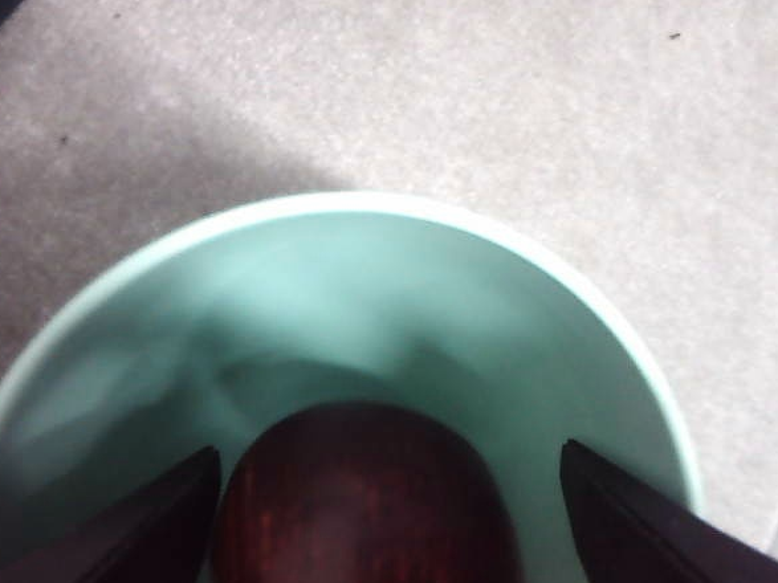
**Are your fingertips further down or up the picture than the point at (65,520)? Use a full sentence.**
The fingertips are further up in the picture.

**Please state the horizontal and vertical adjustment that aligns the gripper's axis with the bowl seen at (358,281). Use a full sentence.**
To aim the arm at the bowl seen at (358,281), jog it 0.3 in to the left and 1.2 in up.

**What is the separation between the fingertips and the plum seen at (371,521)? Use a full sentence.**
The separation between the fingertips and the plum seen at (371,521) measures 1.2 in.

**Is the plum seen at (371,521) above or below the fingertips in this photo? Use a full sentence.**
In the photo, the plum seen at (371,521) is below the fingertips.

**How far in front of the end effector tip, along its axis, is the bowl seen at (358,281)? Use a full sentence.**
Along the gripper's pointing direction, the bowl seen at (358,281) lies ahead of the fingertips by 0.9 in.

